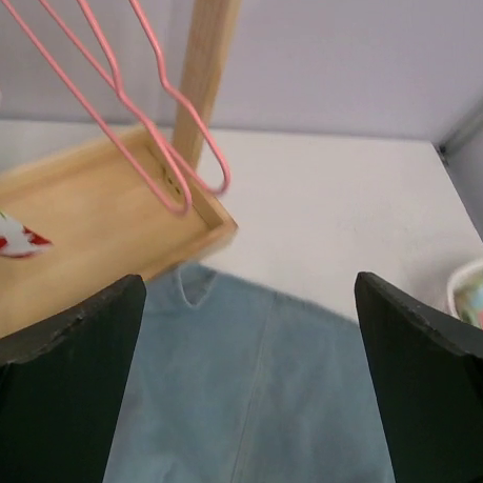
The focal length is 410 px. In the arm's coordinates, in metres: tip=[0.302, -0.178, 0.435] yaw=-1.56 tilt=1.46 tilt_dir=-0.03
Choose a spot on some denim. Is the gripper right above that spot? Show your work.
Denim: pixel (252, 390)
Going straight down, the gripper lands at: (154, 429)
Error right in the picture ≈ 0.121 m
Error up in the picture ≈ 0.051 m
Picture right, in the arm's axes = (cos(yaw), sin(yaw)) = (cos(-1.56), sin(-1.56)) = (0.011, -1.000)
Picture up, in the arm's axes = (-sin(yaw), cos(yaw)) = (1.000, 0.011)
Move = error right × picture right + error up × picture up = 0.121 × (0.011, -1.000) + 0.051 × (1.000, 0.011) = (0.052, -0.120) m
Target = tip + move = (0.302, -0.178) + (0.052, -0.120) = (0.354, -0.298) m
Length of the move = √(0.052² + (-0.120)²) = 0.131 m
Lined up (within 0.02 m)? 0.131 ≥ 0.02, so no
